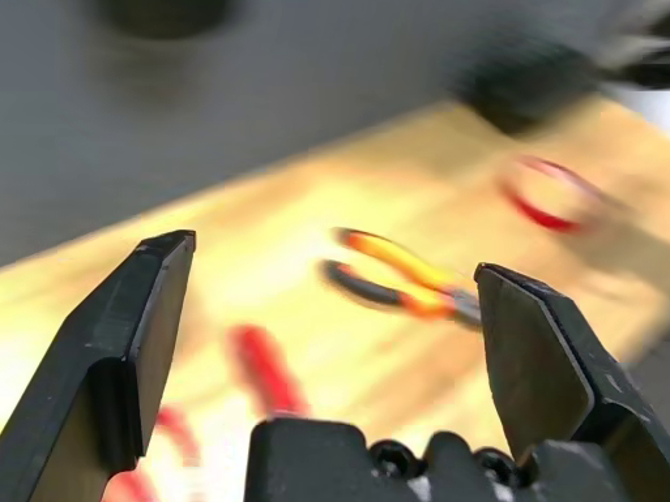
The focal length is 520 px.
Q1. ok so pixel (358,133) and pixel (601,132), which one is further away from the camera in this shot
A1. pixel (601,132)

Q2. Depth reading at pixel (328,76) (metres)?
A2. 0.416

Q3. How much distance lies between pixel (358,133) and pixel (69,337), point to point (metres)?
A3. 0.436

